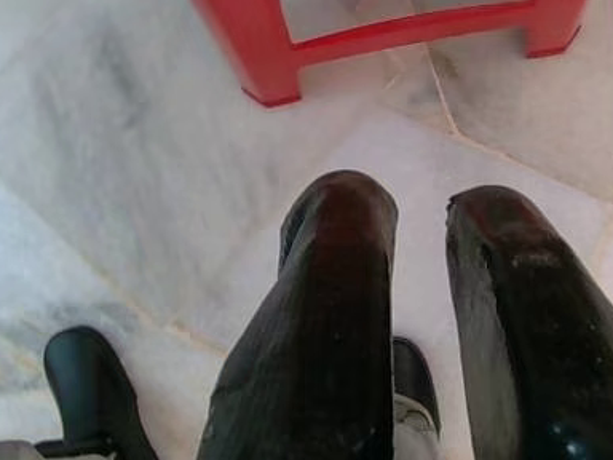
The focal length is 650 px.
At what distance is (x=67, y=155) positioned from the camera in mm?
672

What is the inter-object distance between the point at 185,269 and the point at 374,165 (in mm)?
213

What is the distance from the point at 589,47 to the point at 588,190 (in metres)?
0.142

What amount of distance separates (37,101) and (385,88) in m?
0.354

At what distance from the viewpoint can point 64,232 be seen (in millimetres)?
675

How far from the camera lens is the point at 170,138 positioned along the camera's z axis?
655 mm

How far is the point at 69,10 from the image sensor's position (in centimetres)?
66.5

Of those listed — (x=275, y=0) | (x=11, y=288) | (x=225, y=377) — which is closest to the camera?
(x=225, y=377)

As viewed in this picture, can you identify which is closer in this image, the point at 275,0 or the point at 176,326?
the point at 275,0

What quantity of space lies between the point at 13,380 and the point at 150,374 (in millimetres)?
140

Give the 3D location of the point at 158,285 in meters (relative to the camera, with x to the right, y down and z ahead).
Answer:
(-0.145, 0.052, 0.661)

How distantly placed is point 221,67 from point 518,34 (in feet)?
0.978

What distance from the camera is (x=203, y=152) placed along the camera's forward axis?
0.651 m

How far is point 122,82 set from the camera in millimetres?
660

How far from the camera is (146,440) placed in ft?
2.143

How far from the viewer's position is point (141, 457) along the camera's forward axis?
2.063 ft

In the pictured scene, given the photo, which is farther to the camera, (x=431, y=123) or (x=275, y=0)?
(x=431, y=123)

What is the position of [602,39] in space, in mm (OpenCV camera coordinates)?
(291, -188, 590)

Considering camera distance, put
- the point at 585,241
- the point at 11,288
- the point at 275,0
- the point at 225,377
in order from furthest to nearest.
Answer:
the point at 11,288 > the point at 585,241 > the point at 275,0 > the point at 225,377

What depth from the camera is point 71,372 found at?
0.634 metres

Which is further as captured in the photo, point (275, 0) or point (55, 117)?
point (55, 117)

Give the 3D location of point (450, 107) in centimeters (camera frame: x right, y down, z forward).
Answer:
(14.2, -12.1, 61.4)

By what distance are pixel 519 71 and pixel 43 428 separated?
1.928ft
